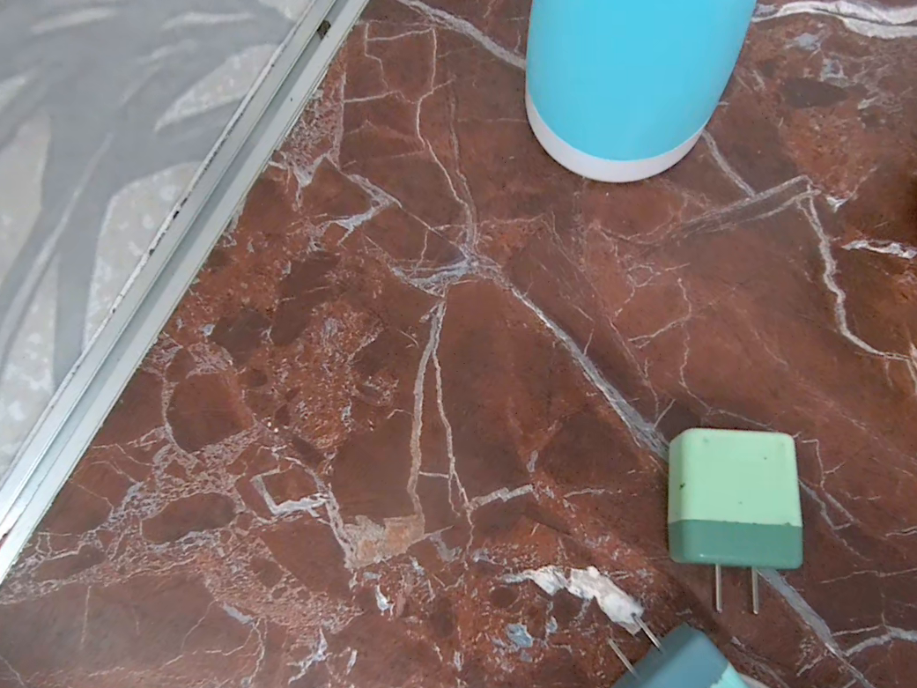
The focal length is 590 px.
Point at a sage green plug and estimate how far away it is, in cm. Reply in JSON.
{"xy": [735, 508], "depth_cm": 21.0}
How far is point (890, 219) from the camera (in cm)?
25.4
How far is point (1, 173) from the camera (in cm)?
24.6
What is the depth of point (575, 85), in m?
0.224
